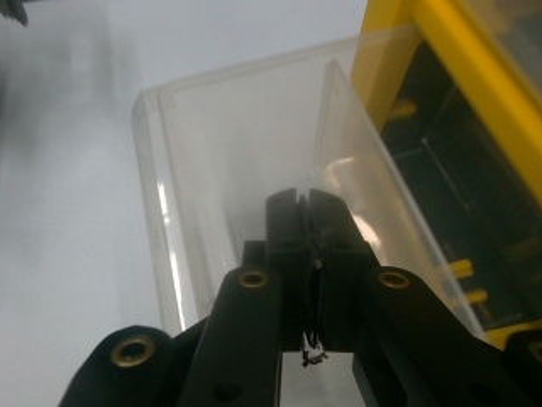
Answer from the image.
1. In this image, is the spot at x=302, y=122 over 200 mm away from the camera? True or false?
False
2. Which is further into the scene, the spot at x=88, y=168 or the spot at x=383, y=90?
spot at x=88, y=168
3. Check whether the distance from the camera to the spot at x=300, y=102 is below 200 mm. True or false?
True
